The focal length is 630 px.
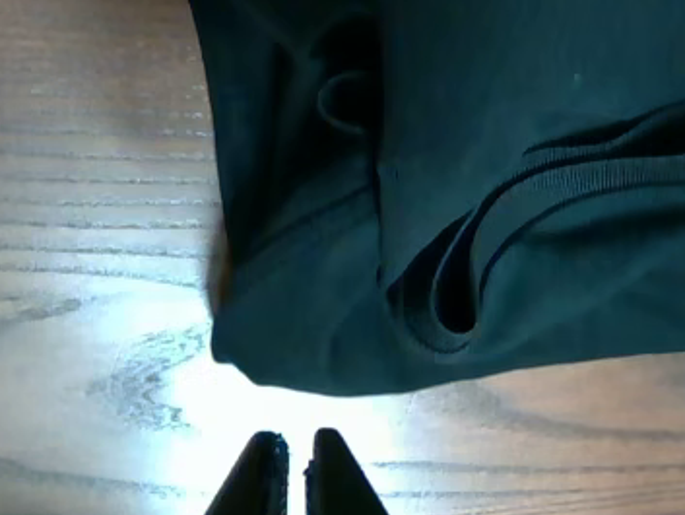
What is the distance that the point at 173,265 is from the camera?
0.199m

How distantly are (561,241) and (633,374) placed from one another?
0.274 feet

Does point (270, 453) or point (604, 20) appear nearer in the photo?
point (270, 453)

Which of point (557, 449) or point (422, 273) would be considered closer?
point (422, 273)

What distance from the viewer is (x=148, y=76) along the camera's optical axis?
18.1 centimetres

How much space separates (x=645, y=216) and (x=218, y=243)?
0.135m

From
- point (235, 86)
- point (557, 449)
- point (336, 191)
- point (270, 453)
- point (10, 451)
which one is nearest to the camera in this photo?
point (270, 453)

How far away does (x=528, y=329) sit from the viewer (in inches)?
8.23

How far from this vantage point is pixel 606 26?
16.9cm

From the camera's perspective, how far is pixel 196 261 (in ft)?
0.659

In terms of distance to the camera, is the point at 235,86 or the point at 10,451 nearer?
the point at 235,86

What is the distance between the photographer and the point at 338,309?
0.175m

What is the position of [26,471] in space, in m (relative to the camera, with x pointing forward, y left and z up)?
(0.208, 0.108, -0.073)

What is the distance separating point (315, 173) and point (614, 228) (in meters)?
0.101

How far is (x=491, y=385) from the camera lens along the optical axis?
0.792 ft

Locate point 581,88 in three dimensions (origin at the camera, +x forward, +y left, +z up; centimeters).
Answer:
(17.4, -6.3, 4.5)

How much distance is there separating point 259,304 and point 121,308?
0.055 metres

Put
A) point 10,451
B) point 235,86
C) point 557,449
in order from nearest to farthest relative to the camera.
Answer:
point 235,86 → point 10,451 → point 557,449

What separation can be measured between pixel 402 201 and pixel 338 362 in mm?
53

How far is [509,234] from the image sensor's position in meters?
0.197

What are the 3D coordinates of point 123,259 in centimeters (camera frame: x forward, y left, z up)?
(19.5, 7.0, -0.1)

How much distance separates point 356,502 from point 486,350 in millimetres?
146

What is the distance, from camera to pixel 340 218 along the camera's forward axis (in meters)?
0.164
